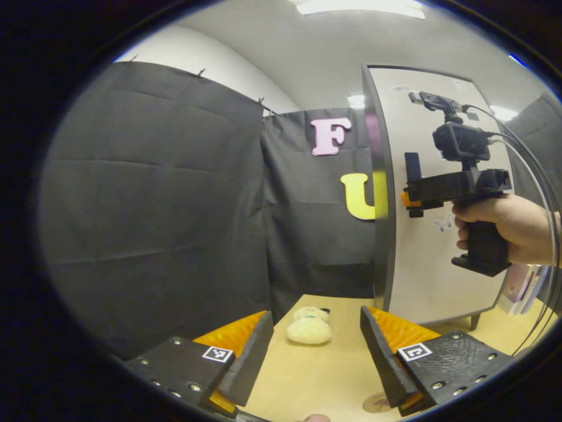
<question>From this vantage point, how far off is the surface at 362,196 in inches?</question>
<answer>39.0</answer>
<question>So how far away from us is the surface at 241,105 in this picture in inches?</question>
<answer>40.8</answer>
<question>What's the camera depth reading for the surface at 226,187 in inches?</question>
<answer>37.1</answer>
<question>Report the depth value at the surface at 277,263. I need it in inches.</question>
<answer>43.6</answer>
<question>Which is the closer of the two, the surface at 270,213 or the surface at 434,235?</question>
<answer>surface at 434,235</answer>
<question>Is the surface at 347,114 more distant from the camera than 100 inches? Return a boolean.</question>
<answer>false</answer>
